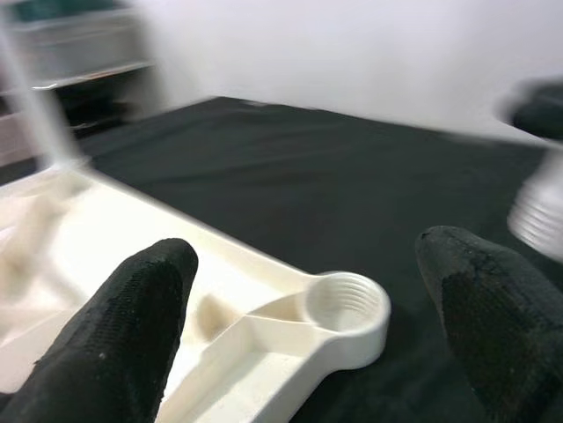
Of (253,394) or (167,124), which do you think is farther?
(167,124)

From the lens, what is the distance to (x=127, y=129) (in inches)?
33.14

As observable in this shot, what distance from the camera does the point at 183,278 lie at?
0.088m

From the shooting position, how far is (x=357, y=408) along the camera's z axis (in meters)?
0.227

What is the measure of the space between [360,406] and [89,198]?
43.9 centimetres

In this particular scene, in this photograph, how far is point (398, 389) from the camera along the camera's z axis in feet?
0.773

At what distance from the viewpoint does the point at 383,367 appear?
0.249 meters

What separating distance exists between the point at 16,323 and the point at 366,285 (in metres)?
0.292

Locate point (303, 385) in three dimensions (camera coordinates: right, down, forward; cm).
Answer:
(1.2, 10.5, 21.4)

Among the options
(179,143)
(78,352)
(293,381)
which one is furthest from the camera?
(179,143)

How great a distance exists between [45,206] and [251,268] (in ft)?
1.107

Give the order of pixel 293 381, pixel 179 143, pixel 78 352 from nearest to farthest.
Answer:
pixel 78 352, pixel 293 381, pixel 179 143

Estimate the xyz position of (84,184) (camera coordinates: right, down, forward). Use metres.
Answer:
(-0.295, -0.041, 0.516)

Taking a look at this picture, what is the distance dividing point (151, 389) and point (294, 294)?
0.208 metres

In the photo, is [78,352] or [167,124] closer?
[78,352]

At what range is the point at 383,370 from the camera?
24.7cm

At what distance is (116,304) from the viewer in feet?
0.217

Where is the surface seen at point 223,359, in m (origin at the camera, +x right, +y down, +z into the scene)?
(-0.040, 0.098, 0.234)

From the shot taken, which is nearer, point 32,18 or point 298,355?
point 298,355

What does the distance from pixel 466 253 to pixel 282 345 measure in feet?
0.606

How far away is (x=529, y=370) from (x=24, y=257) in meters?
0.438

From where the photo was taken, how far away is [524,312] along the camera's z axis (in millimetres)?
63

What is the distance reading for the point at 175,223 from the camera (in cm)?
39.8
